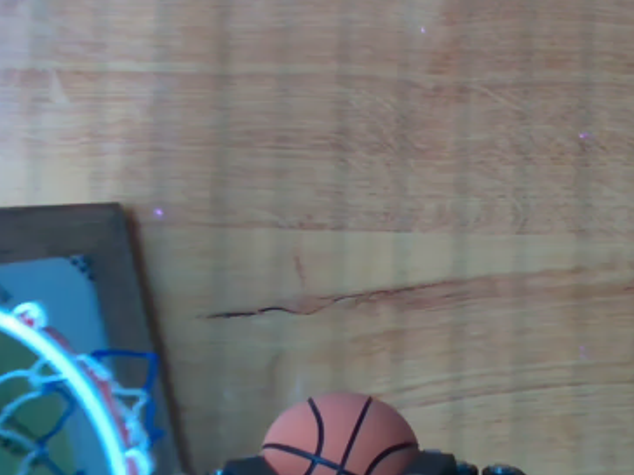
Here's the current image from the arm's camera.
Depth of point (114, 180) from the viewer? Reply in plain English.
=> About 52.4 cm from the camera.
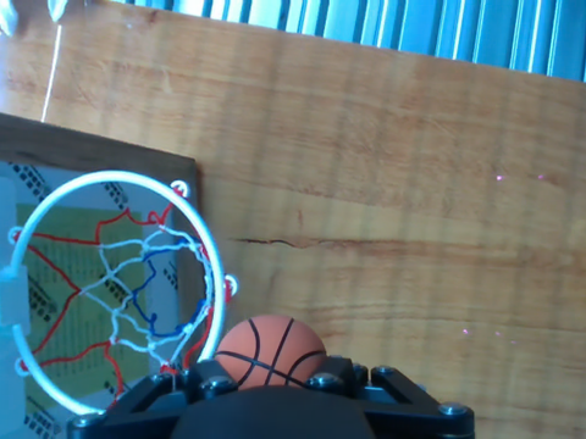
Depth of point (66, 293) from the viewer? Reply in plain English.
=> About 38.1 cm from the camera.
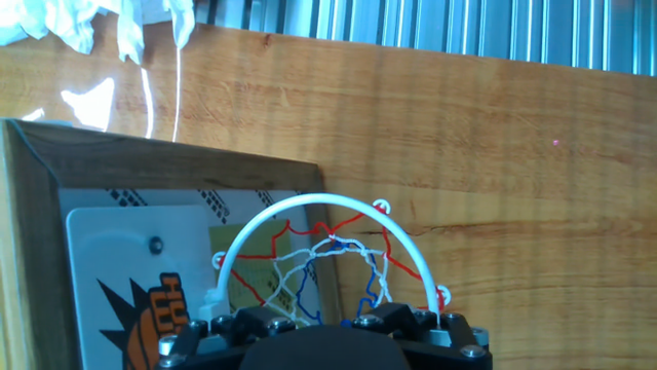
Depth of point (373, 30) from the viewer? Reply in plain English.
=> About 55.7 cm from the camera.
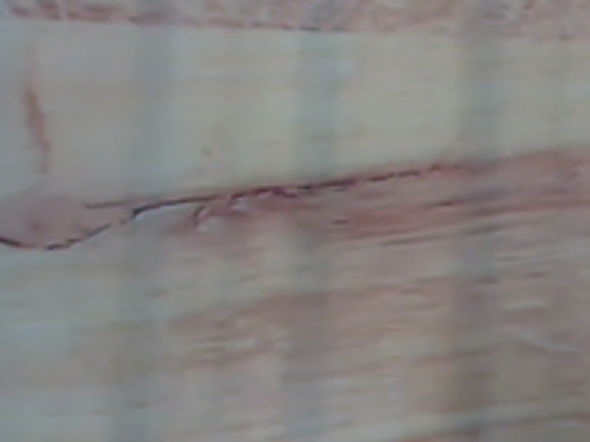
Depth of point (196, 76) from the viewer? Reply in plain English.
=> About 31.3 cm from the camera.
